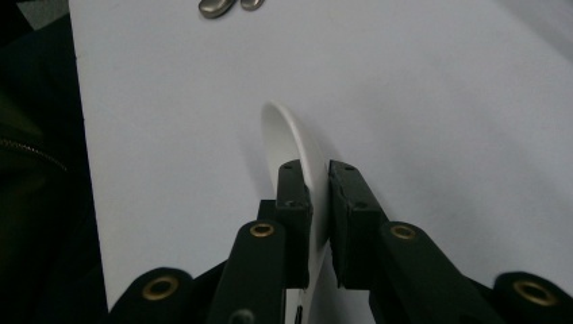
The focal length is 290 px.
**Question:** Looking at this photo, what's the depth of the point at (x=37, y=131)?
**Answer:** It's 20.9 centimetres away.

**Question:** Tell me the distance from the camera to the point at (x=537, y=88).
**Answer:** The camera is 13.2 centimetres from the point at (x=537, y=88).

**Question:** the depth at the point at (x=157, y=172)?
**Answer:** Roughly 14.0 centimetres from the viewpoint.

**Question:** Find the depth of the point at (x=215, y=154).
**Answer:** 14.0 centimetres.

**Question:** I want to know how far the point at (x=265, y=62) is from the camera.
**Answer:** Somewhere near 15.9 centimetres.

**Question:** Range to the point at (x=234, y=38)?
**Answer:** Roughly 17.0 centimetres.

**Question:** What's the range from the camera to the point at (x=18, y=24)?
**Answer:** Maybe 37.1 centimetres.

